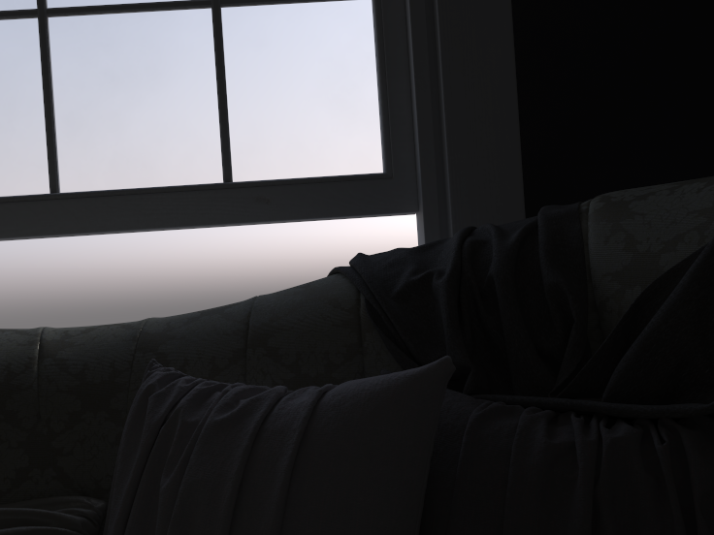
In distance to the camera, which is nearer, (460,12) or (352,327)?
(352,327)

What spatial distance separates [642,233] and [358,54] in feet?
3.42

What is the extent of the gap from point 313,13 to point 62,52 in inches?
24.8

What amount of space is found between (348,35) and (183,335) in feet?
3.25

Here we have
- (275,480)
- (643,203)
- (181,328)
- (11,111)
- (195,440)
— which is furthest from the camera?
(11,111)

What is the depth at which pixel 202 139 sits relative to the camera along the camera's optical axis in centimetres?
214

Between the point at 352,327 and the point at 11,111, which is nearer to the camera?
the point at 352,327

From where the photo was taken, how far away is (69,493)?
4.59 ft

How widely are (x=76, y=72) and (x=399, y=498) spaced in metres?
1.48

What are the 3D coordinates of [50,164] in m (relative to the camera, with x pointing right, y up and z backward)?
(-0.75, 0.25, -2.09)

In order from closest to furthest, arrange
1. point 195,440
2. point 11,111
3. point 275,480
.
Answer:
point 275,480 < point 195,440 < point 11,111

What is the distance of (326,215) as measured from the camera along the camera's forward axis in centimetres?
213

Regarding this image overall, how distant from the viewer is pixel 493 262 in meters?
1.46

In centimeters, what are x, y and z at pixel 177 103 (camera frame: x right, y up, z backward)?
(-45, 41, -214)

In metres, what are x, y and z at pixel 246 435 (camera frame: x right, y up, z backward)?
(-0.15, -0.23, -1.16)

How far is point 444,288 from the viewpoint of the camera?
56.9 inches

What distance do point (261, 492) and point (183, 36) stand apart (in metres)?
1.39

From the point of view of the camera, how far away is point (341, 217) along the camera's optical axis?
214 cm

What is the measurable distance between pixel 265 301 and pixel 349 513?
61 centimetres

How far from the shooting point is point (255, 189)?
6.95ft

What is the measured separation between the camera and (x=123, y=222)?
82.0 inches

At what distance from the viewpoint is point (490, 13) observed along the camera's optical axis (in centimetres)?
211
